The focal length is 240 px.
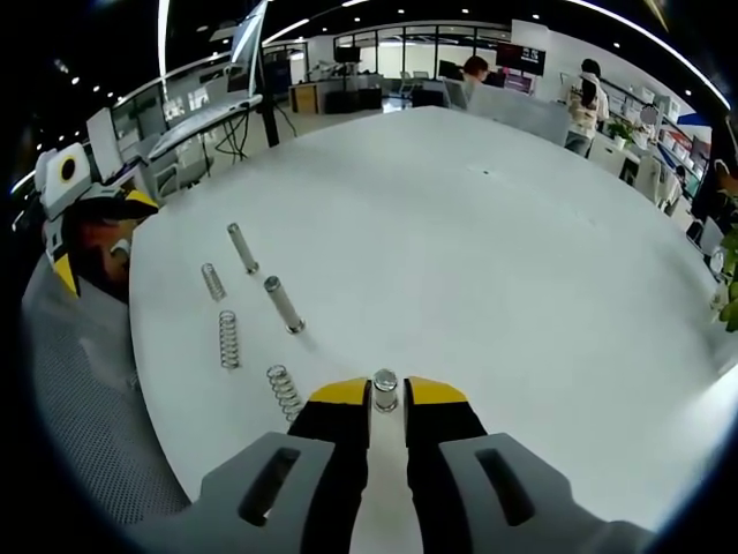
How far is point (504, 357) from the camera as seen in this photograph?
167mm

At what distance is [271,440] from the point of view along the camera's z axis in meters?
0.054

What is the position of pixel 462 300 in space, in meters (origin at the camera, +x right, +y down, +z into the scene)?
(0.075, 0.025, 0.207)

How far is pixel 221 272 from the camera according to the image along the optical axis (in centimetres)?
23.9

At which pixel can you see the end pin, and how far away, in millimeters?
(386, 388), 110 millimeters

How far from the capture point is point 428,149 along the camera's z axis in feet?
1.552

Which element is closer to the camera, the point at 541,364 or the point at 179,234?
the point at 541,364

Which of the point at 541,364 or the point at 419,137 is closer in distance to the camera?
the point at 541,364

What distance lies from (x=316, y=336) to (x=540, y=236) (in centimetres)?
29.5

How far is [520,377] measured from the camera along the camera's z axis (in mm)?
154

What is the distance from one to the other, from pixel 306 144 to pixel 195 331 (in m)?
0.506

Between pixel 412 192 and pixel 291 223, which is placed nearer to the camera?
pixel 291 223

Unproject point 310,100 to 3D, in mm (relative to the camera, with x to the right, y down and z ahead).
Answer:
(-1407, -3562, 4026)

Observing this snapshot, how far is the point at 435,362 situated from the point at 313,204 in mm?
259

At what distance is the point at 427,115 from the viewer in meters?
0.747

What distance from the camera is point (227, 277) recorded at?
234 mm

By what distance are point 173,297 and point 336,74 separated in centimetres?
565.5

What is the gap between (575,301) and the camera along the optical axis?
0.197 metres
